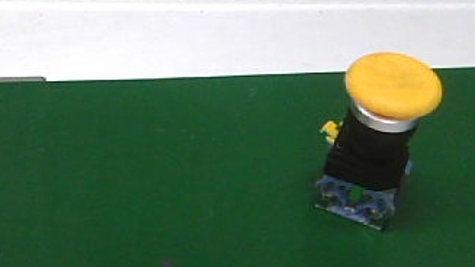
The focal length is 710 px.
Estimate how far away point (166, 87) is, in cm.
39.6
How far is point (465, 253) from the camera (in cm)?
32.2
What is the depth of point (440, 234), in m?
0.33
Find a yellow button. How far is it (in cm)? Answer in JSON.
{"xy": [397, 87], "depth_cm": 29.6}
